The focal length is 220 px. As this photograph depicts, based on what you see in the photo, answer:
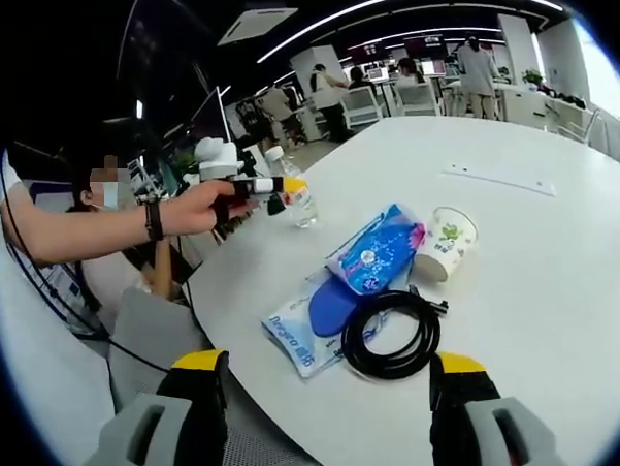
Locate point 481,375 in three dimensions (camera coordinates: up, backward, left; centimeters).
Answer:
(-5.9, -5.5, -7.2)

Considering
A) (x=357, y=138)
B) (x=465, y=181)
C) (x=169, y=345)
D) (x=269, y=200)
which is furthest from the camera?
(x=357, y=138)

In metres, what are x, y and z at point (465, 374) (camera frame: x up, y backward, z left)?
(-0.059, -0.060, -0.065)

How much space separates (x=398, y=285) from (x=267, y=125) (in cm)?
442.6

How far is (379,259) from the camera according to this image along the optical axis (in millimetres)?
280

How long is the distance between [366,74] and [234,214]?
3686 mm

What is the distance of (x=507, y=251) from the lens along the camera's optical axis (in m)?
0.221

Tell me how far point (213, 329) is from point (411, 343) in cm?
33.2

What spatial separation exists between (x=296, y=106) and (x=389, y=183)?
4.153 meters

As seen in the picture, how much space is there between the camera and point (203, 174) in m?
0.314

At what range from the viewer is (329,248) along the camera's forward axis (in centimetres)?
38.5

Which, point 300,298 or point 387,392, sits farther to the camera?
point 300,298

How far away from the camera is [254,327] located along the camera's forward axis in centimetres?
31.5

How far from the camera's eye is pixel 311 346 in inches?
9.62

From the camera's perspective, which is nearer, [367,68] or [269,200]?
[269,200]

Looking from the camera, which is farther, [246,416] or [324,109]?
[324,109]

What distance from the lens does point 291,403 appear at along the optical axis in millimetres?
199

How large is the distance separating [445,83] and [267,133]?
3352 millimetres

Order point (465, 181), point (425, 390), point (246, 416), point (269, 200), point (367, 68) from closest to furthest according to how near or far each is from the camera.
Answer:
point (425, 390) < point (246, 416) < point (465, 181) < point (269, 200) < point (367, 68)

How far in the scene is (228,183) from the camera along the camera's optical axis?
328mm

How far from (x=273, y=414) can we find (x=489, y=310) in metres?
0.290

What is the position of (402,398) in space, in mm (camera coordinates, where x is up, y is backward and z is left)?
(-166, -159, -92)

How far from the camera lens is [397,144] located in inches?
25.75
